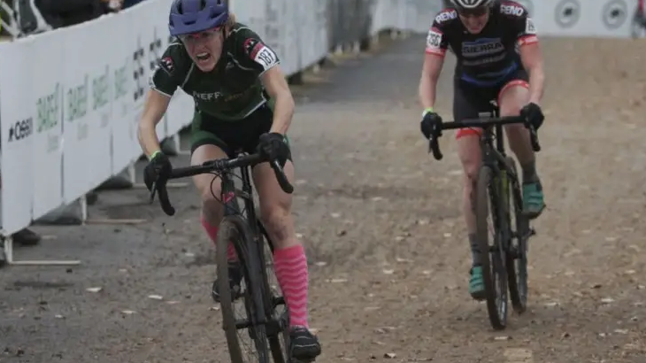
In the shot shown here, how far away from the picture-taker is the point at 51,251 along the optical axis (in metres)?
12.6

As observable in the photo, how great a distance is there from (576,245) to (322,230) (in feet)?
6.29

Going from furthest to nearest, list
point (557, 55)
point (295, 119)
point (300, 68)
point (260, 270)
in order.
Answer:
point (557, 55)
point (300, 68)
point (295, 119)
point (260, 270)

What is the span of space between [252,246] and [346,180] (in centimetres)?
861

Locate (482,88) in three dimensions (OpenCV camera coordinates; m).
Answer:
(0.87, -0.51, 10.10)

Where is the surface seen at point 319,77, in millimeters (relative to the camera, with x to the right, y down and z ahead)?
(-46, -1545, 27461)

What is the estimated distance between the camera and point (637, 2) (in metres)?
47.2

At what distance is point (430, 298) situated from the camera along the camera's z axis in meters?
10.7

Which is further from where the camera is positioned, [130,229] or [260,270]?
[130,229]

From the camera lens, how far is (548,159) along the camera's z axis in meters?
17.1

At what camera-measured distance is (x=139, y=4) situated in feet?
49.9

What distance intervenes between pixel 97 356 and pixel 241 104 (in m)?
1.82

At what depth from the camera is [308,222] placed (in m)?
13.7

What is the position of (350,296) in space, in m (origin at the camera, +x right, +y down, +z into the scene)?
(0.16, 0.67, 10.79)

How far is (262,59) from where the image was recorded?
7.65 metres

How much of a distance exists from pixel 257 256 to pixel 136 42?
7.90 meters

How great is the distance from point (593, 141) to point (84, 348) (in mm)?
10325

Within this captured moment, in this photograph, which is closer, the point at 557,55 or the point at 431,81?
the point at 431,81

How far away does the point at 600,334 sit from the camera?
942 centimetres

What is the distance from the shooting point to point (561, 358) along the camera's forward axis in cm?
878

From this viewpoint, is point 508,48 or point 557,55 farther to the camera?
point 557,55

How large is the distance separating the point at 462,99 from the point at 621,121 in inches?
437

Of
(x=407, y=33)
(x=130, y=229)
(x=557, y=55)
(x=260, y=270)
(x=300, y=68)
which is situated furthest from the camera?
(x=407, y=33)
